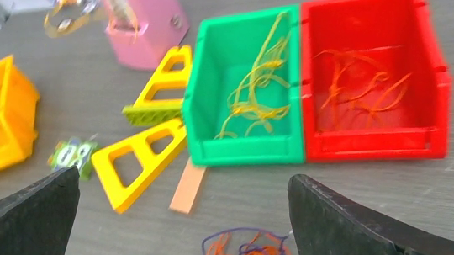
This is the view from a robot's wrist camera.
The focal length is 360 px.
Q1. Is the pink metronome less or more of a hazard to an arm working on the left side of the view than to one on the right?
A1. more

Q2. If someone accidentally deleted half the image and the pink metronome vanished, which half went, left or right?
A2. left

